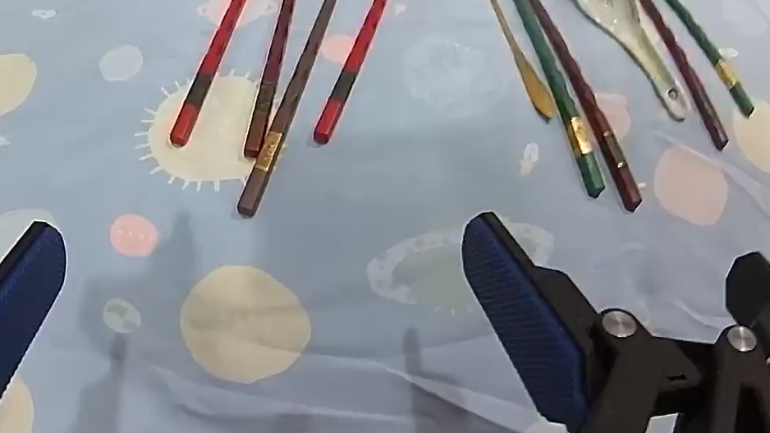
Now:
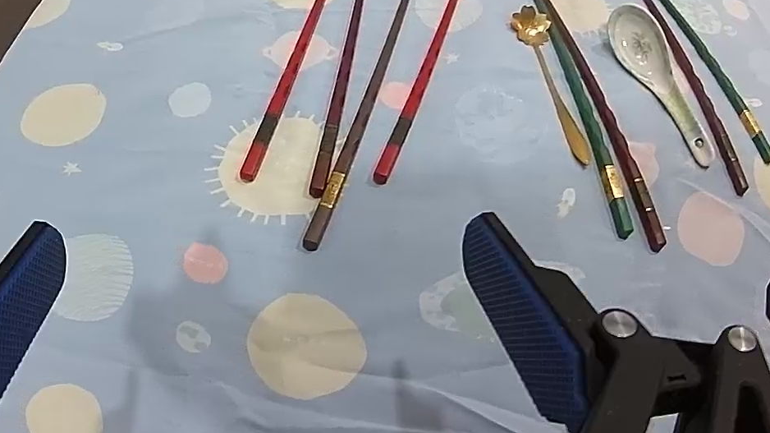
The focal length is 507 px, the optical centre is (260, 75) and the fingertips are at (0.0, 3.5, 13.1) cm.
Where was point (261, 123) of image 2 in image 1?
[193, 84]
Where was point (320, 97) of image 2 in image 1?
[257, 54]
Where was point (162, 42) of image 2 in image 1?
[96, 6]
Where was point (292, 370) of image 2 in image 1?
[230, 350]
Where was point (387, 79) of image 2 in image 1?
[329, 32]
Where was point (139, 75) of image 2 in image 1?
[72, 41]
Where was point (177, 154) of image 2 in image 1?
[108, 120]
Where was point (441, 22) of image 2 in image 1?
out of view
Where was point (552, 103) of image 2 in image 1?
[510, 54]
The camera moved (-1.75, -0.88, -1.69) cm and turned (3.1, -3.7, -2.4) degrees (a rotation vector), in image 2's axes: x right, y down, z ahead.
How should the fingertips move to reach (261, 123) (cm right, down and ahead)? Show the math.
In image 1: (193, 84)
Lens distortion: small
Corrected for the turn = (193, 84) rotated by (-3.1, 3.7, 2.4) degrees = (225, 109)
Disparity in x = 225 − 261 = -36 px
Pixels from centre = 225 − 260 = -35 px
Depth = (focal length × move right − pixels from centre × move ahead) / disparity = (507 × (-1.75) − (-35) × (-1.69)) / (-36) = (-887.25 − 59.15) / (-36) = -946.4 / (-36) = 26.3 cm
Right of the camera = (x − centre x) × depth / focal length = (261 − 260) × 26.3 / 507 = 0.1 cm
Down from the camera = (y − centre y) × depth / focal length = (123 − 75) × 26.3 / 507 = 2.5 cm
From the fingertips = (right, down, depth) − fingertips = (0.1, 2.5, 26.3) − (0.0, 3.5, 13.1) = (0.1, -1.0, 13.2) cm
Is that point where the fingertips would close? no
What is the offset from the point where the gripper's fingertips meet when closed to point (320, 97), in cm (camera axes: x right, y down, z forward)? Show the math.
In image 1: (257, 54)
Lens distortion: small
Corrected for the turn = (257, 54) rotated by (-3.1, 3.7, 2.4) degrees = (290, 82)
Disparity in x = 290 − 320 = -30 px
Pixels from centre = 290 − 260 = 30 px
Depth = (focal length × move right − pixels from centre × move ahead) / disparity = (507 × (-1.75) − 30 × (-1.69)) / (-30) = (-887.25 − (-50.7)) / (-30) = -836.55 / (-30) = 27.9 cm
Right of the camera = (x − centre x) × depth / focal length = (320 − 260) × 27.9 / 507 = 3.3 cm
Down from the camera = (y − centre y) × depth / focal length = (97 − 75) × 27.9 / 507 = 1.2 cm
From the fingertips = (right, down, depth) − fingertips = (3.3, 1.2, 27.9) − (0.0, 3.5, 13.1) = (3.3, -2.3, 14.8) cm
Is that point where the fingertips would close? no
